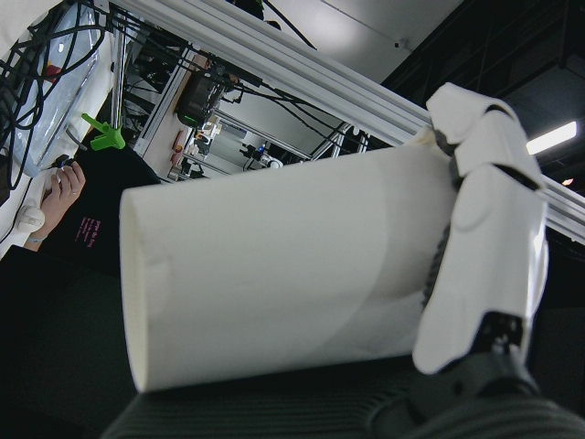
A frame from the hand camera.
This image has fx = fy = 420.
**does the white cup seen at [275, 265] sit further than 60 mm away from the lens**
yep

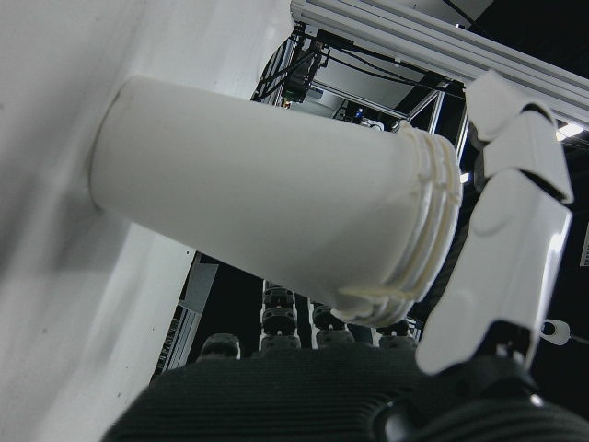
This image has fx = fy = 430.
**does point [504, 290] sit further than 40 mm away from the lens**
yep

